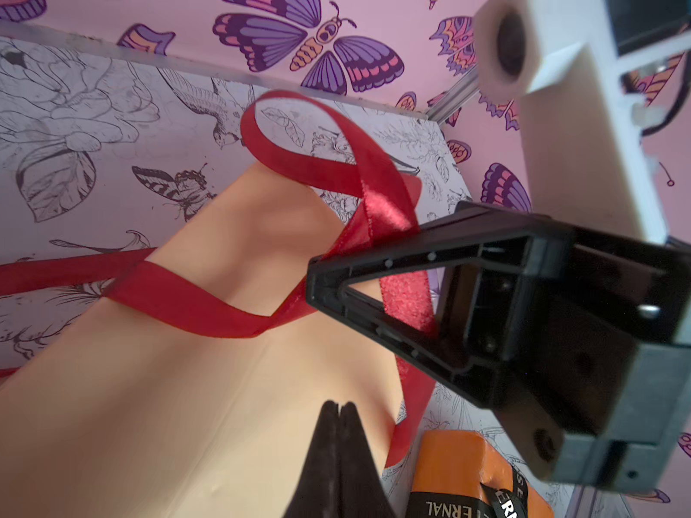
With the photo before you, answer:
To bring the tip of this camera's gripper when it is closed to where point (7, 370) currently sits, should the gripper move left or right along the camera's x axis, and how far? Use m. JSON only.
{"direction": "left", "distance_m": 0.210}

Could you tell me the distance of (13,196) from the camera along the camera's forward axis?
0.679 feet

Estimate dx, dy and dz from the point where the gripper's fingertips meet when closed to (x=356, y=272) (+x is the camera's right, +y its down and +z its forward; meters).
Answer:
(0.005, -0.044, 0.013)

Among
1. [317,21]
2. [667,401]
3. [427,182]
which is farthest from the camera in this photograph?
[427,182]

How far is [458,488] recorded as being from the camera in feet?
0.903

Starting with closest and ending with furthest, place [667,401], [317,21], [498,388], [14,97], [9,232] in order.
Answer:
[667,401] → [498,388] → [9,232] → [14,97] → [317,21]

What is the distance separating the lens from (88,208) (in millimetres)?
232

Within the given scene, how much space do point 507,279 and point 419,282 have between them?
0.029 meters

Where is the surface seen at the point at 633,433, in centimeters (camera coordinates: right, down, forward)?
(7.6, 4.3, 7.8)

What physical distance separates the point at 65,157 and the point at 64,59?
10.0 cm

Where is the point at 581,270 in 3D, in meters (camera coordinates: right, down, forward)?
(0.071, 0.003, 0.089)

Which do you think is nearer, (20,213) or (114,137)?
(20,213)

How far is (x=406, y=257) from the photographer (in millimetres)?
105

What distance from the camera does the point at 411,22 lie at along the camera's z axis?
44.8cm

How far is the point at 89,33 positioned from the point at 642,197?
17.17 inches

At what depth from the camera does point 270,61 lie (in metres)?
0.406

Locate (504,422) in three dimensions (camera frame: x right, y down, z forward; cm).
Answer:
(5.5, 5.3, 10.2)

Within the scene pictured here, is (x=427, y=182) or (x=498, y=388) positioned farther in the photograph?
(x=427, y=182)

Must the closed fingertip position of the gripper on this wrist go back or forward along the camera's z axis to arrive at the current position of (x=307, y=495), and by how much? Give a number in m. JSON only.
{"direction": "back", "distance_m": 0.038}

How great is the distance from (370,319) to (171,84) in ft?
1.139

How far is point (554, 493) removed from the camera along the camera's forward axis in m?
0.460

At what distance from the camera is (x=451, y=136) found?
2.320 feet

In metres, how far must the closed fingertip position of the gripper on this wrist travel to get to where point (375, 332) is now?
0.031

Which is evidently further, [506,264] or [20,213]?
[20,213]

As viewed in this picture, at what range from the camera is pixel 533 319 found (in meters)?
0.095

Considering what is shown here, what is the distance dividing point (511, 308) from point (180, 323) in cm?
13.8

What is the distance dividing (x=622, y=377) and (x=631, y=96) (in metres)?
0.070
